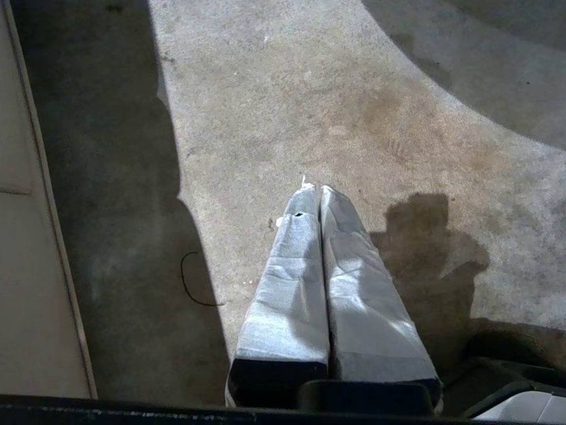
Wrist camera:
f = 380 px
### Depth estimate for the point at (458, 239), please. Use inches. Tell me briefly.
Around 23.3 inches.

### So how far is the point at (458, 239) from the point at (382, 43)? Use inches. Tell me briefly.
roughly 12.8 inches

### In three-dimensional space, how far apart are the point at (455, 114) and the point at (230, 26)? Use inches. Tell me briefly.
It's about 14.6 inches.

